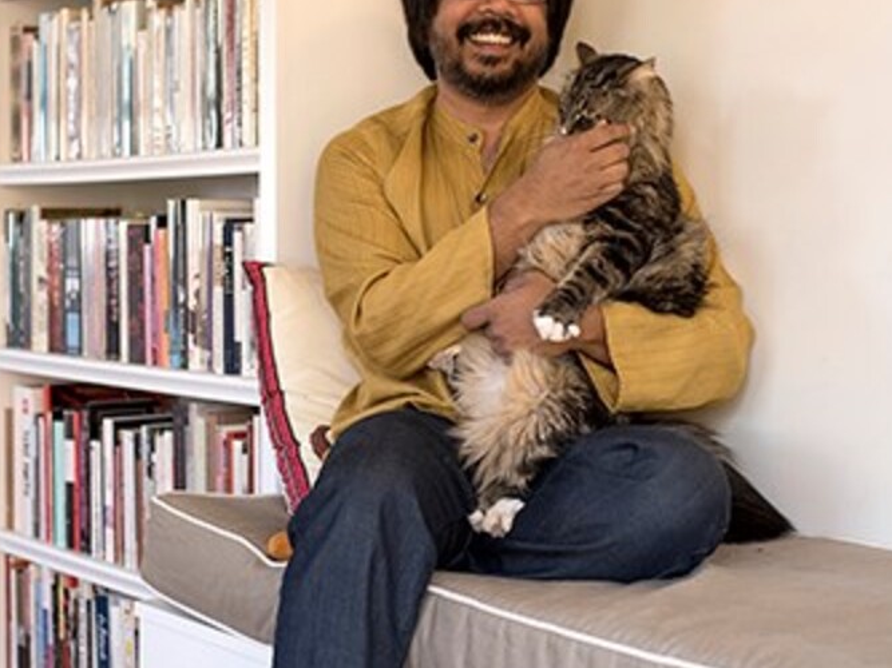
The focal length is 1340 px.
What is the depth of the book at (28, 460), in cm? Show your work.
Opposite edges: (31, 386), (29, 536)
Physical size ≈ 30.2 cm
Size in the image = sqrt((31 - 29)^2 + (536 - 386)^2) = 150 px
Distance = focal length * physical size / size in the image = 1340 * 30.2 / 150 = 269.8 cm
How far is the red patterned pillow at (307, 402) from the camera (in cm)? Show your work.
Opposite edges: (260, 261), (290, 513)
Physical size ≈ 37.6 cm
Size in the image = sqrt((290 - 260)^2 + (513 - 261)^2) = 254 px
Distance = focal length * physical size / size in the image = 1340 * 37.6 / 254 = 198.4 cm
